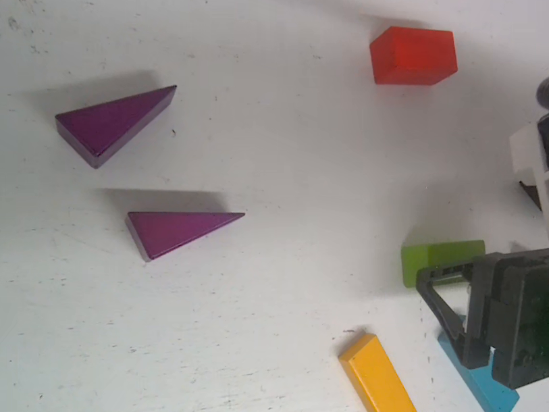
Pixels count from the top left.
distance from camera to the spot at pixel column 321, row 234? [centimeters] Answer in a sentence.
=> The estimated depth of the spot at pixel column 321, row 234 from the camera is 32.2 centimetres.
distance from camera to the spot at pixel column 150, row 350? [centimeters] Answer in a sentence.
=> The estimated depth of the spot at pixel column 150, row 350 from the camera is 27.3 centimetres.
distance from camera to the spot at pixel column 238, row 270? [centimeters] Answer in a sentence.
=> The estimated depth of the spot at pixel column 238, row 270 from the camera is 29.8 centimetres.
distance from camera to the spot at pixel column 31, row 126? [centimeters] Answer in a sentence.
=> The estimated depth of the spot at pixel column 31, row 126 from the camera is 27.1 centimetres.
